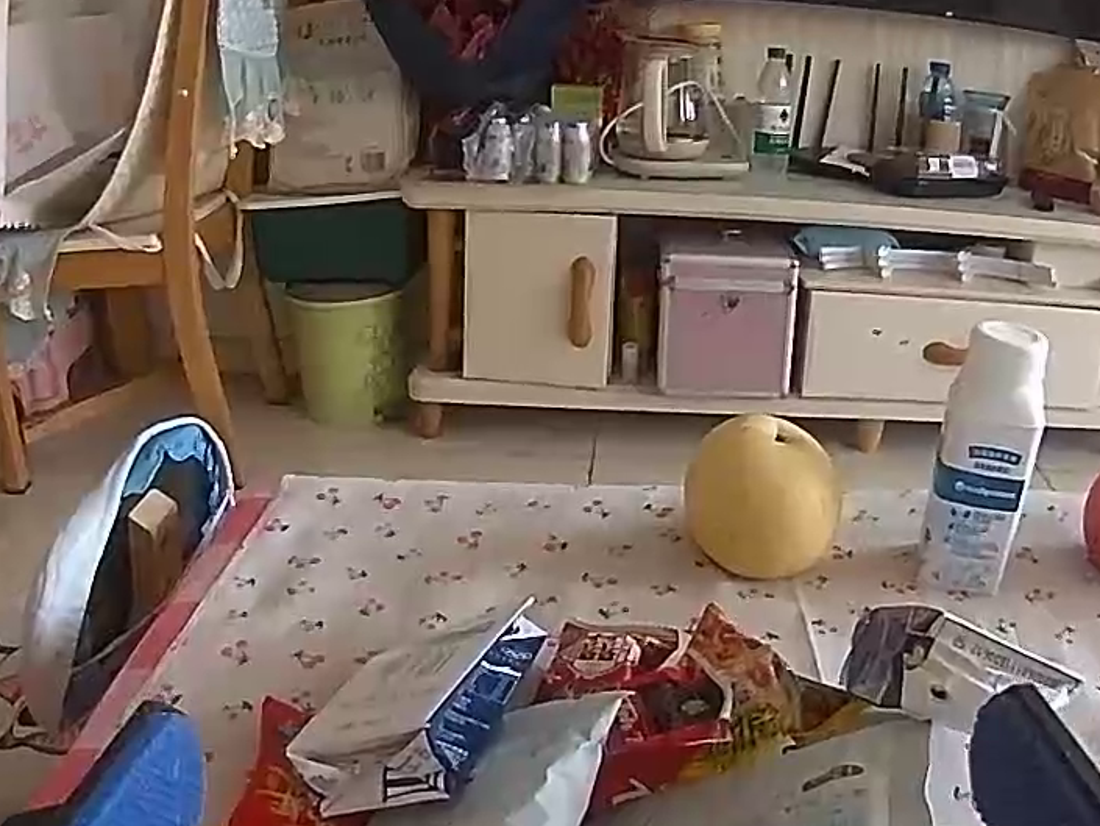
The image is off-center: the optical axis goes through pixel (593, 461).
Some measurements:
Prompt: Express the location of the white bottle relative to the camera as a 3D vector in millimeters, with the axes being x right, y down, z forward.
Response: (193, 11, 435)

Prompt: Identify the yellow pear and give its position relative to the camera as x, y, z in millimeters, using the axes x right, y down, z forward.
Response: (84, 30, 455)

